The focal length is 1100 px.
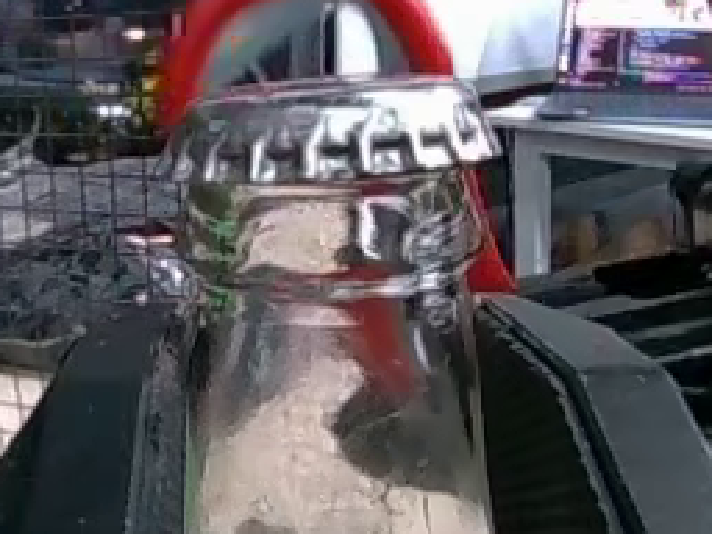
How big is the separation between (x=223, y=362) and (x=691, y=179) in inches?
5.02

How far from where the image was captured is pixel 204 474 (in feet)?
0.308

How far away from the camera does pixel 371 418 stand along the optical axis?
9.1 cm

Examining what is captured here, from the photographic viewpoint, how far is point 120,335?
0.093m

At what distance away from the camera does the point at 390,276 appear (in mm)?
91

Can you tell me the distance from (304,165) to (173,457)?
0.026 metres

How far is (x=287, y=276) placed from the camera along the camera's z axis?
0.298ft

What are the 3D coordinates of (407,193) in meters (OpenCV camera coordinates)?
(0.004, -0.006, 0.092)

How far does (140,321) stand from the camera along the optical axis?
9.6cm

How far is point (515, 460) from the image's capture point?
0.089m

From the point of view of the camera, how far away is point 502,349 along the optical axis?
95 mm

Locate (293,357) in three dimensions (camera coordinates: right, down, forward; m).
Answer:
(-0.005, 0.007, 0.091)

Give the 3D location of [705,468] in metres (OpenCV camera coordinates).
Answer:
(0.022, 0.013, 0.072)

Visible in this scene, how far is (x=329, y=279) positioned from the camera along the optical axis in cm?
9.0
